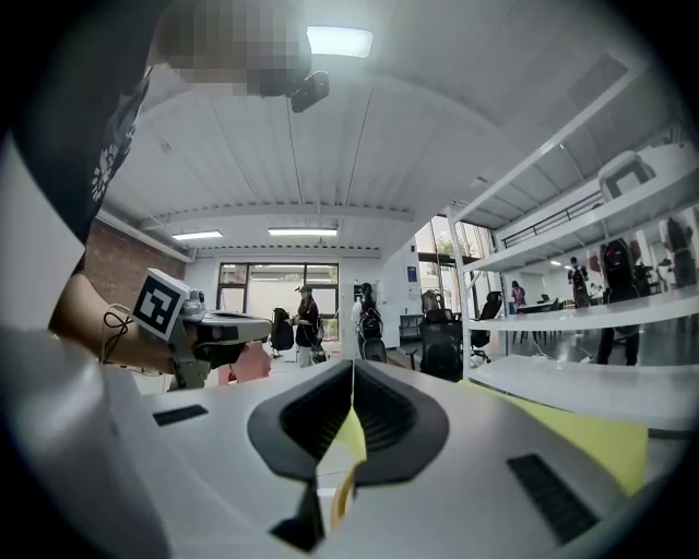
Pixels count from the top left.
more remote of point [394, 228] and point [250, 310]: point [250, 310]
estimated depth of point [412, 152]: 5 feet
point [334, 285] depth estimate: 15 feet
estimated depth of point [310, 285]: 15 feet
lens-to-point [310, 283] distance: 15 feet
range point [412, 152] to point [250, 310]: 16 feet
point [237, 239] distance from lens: 12 feet
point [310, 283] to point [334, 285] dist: 2 feet
